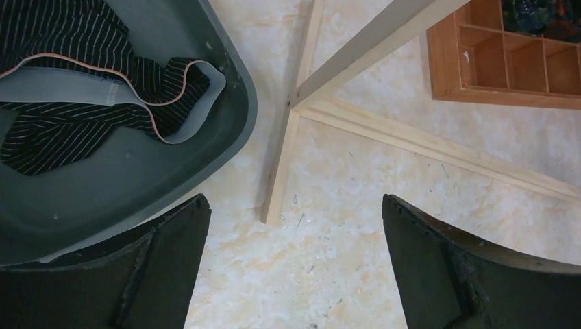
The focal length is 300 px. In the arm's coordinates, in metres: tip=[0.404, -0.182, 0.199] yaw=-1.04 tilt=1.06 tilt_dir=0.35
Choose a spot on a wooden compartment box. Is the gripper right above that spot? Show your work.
Wooden compartment box: pixel (495, 66)
Where the gripper would land: (244, 208)
Offset right in the image: about 0.346 m
Offset up in the image: about 0.202 m
Image right, in the arm's axes = (cos(yaw), sin(yaw)) = (cos(-1.04), sin(-1.04)) = (0.506, -0.862)
Image up, in the arm's axes = (-sin(yaw), cos(yaw)) = (0.862, 0.506)
Move = offset right * image right + offset up * image up = 0.346 * (0.506, -0.862) + 0.202 * (0.862, 0.506) = (0.349, -0.196) m
New position = tip + move = (0.404, -0.182) + (0.349, -0.196) = (0.753, -0.378) m
Distance to move = sqrt(0.349^2 + (-0.196)^2) = 0.400 m
Lined up (within 0.02 m)? 0.400 >= 0.02, so no
